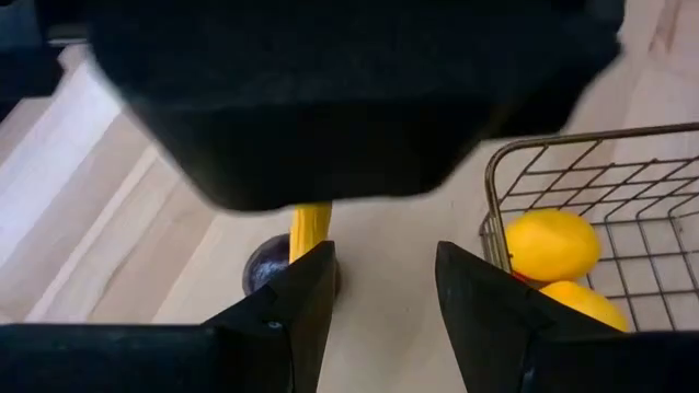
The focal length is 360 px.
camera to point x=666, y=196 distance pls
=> 27.0 cm
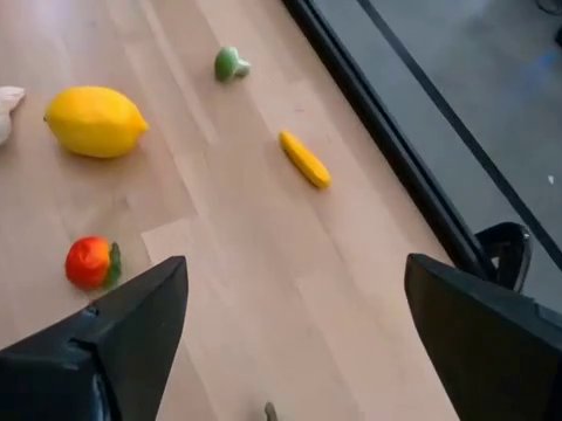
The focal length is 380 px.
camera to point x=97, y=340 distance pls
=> 6.0 cm
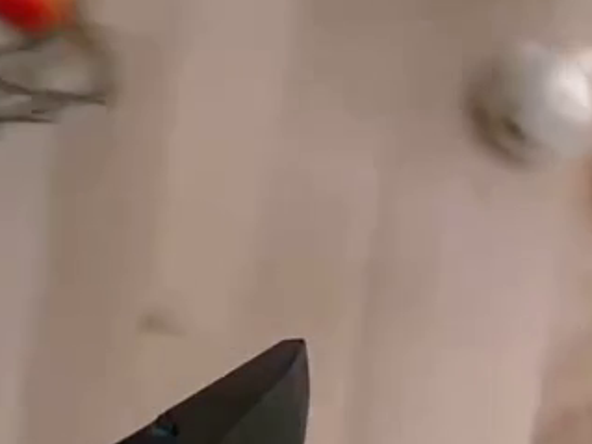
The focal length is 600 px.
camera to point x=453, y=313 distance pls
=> 27.2 cm
